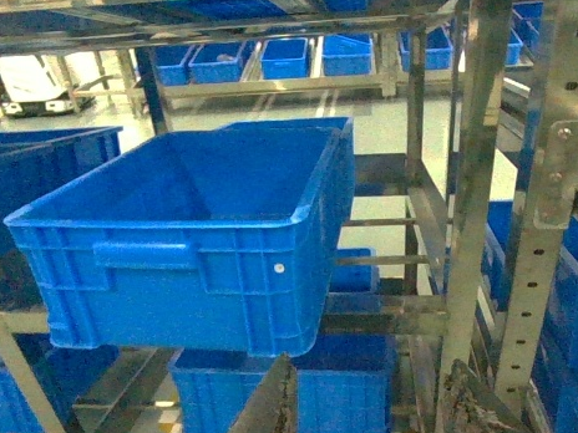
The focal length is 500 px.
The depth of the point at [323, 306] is 59.1 centimeters.
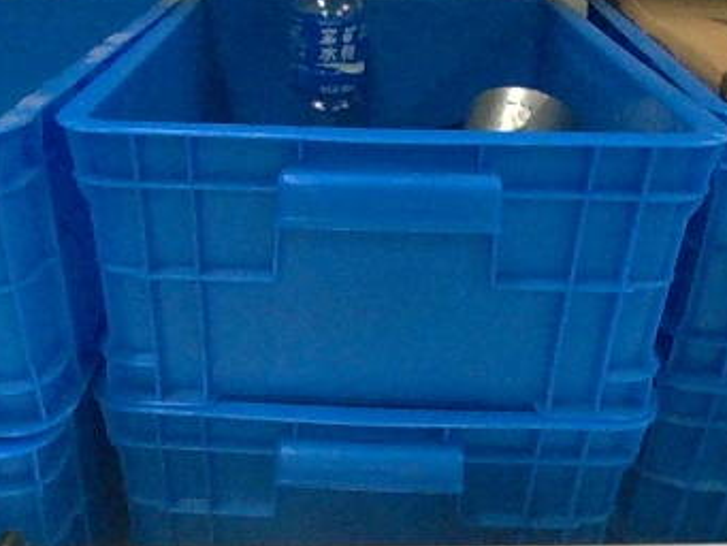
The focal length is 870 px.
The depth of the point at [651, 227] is 42.2 centimeters.
